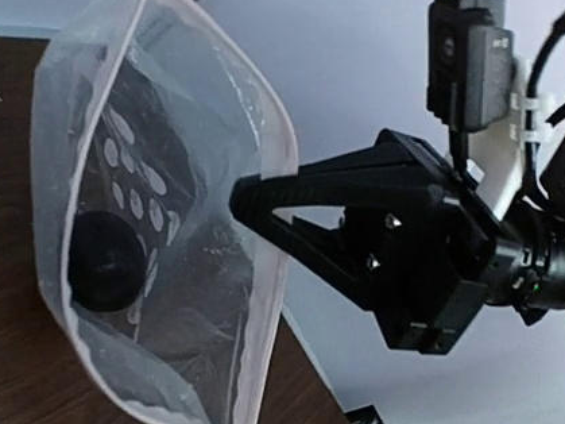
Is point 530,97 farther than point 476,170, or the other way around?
point 476,170

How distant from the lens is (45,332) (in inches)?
13.60

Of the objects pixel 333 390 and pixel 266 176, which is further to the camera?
pixel 333 390

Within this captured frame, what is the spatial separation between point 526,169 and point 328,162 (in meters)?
0.08

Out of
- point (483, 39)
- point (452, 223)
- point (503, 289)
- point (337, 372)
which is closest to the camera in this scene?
point (483, 39)

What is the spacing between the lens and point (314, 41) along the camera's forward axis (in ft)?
1.97

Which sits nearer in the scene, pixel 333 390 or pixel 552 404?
pixel 552 404

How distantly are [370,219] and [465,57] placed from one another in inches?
3.05

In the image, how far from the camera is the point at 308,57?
607 millimetres

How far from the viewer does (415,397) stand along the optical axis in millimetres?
634

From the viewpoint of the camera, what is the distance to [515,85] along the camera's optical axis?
0.15 meters

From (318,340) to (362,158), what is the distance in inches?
21.34

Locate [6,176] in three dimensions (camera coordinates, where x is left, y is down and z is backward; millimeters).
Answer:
(269, -37, -385)

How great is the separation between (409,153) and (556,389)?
0.56 meters

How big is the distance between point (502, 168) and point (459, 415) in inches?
22.59

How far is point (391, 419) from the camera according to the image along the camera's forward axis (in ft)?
2.16

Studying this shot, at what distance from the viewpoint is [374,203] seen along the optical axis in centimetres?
17.5

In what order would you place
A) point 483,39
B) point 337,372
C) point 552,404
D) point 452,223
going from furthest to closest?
point 337,372
point 552,404
point 452,223
point 483,39

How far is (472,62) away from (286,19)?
517 mm

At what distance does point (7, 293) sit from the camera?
0.33 m

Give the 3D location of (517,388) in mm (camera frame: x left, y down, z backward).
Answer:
(-340, 252, -561)

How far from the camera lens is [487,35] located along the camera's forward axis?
142 millimetres

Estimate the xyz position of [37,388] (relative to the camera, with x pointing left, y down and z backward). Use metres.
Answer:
(0.201, 0.140, -0.313)
